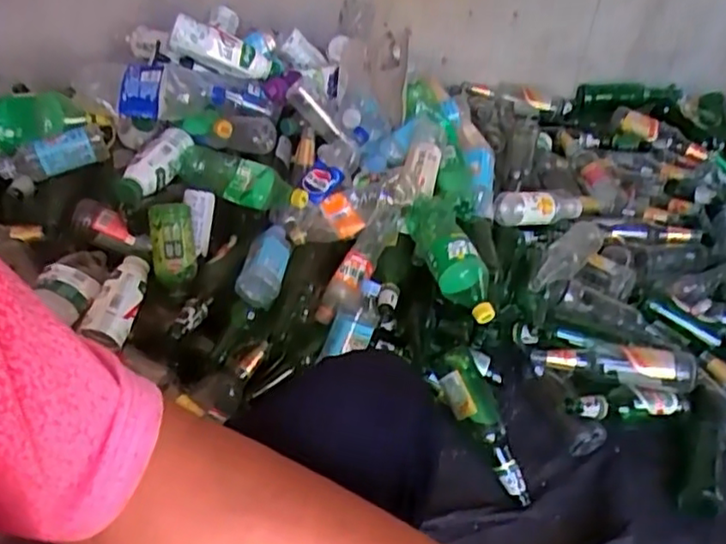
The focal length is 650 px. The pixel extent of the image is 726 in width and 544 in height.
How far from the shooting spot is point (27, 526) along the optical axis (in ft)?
1.029

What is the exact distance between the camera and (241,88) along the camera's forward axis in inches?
46.10

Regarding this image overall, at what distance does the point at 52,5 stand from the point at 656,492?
1.433 m

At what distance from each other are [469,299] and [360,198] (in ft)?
0.828

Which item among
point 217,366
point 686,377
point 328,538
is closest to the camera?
point 328,538

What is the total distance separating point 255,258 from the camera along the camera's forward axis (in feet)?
3.249

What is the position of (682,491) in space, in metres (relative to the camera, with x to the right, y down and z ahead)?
(0.492, 0.337, 0.996)

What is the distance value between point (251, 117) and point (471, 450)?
689 mm

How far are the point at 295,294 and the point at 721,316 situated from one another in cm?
90.6

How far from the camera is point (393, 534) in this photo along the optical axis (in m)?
0.351

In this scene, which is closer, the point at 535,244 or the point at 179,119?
the point at 179,119

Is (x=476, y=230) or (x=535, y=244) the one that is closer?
(x=476, y=230)

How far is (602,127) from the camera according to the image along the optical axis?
1.624m

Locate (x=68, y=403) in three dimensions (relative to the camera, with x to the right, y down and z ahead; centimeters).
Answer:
(-14.8, 6.6, 32.6)

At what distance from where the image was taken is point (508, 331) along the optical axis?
112.8 cm

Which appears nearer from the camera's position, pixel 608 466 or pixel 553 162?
pixel 608 466

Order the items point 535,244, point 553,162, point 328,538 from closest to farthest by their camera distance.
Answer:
point 328,538 < point 535,244 < point 553,162

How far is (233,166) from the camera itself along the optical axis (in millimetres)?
1099

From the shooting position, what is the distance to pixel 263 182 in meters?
1.066

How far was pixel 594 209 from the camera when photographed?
1.354 metres

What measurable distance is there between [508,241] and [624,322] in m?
0.283

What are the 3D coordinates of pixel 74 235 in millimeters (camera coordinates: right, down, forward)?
(-473, -60, 1062)

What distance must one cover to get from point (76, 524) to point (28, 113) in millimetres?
964
